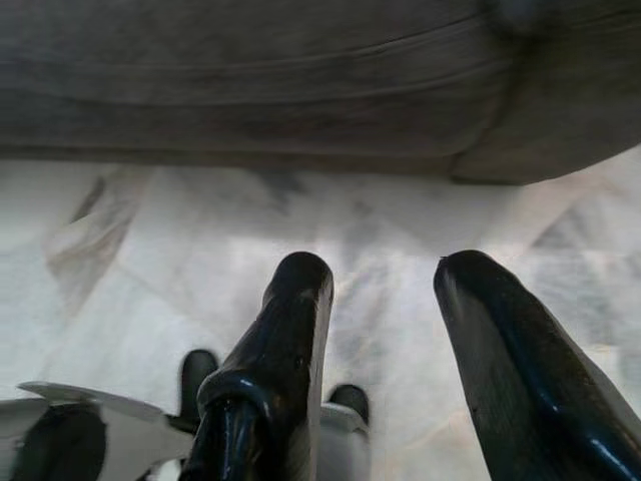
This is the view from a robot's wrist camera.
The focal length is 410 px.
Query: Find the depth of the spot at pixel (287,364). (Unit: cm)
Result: It's roughly 6.2 cm from the lens.
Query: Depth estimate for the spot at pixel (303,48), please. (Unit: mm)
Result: Somewhere near 316 mm.
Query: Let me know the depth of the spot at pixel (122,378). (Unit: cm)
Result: 67.8 cm, roughly.
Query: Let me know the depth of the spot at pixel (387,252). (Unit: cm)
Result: I'd say 68.2 cm.
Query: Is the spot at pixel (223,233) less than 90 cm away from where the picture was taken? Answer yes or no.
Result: yes
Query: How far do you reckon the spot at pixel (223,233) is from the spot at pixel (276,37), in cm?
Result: It's about 44.9 cm.
